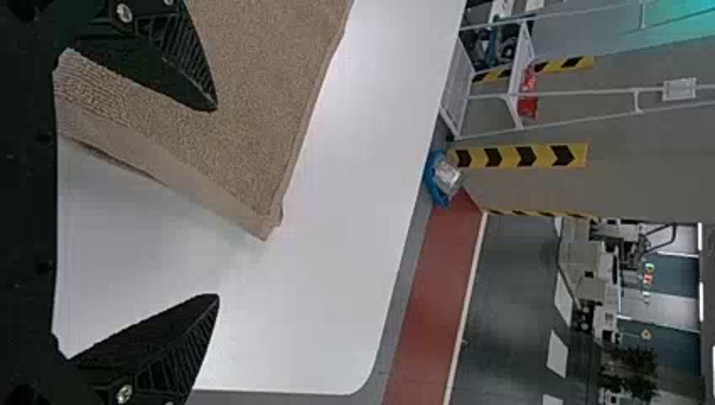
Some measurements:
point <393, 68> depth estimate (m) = 0.44
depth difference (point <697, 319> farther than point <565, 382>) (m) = 3.56
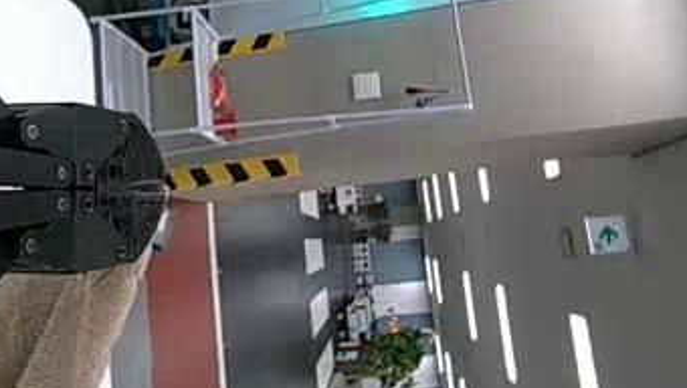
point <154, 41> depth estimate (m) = 2.21
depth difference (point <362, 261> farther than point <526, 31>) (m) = 9.85
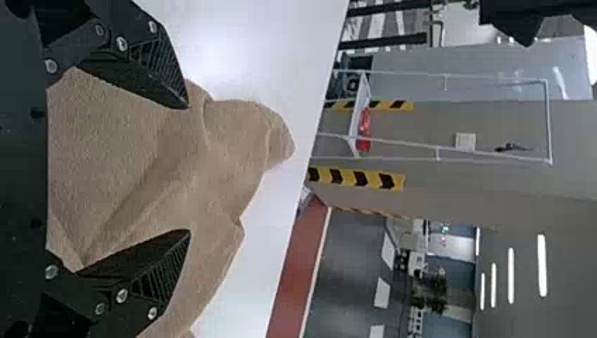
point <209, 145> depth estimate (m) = 0.33
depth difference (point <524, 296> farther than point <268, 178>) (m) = 5.51
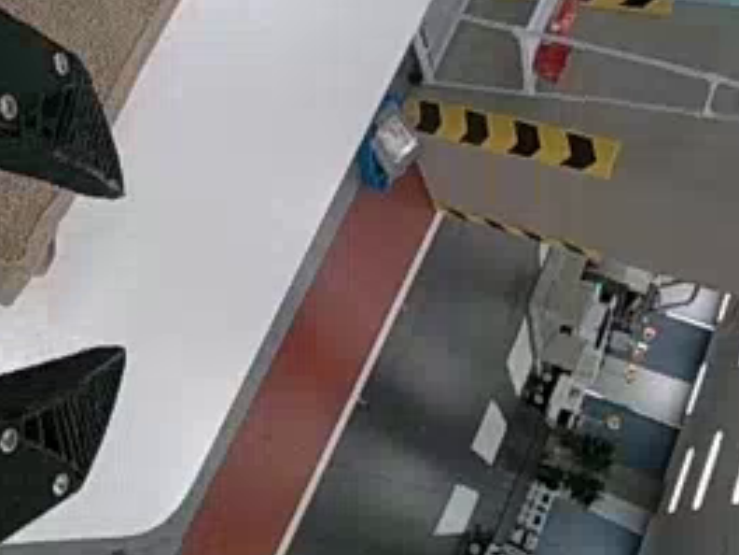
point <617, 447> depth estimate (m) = 12.86
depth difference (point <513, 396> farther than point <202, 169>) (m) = 7.33
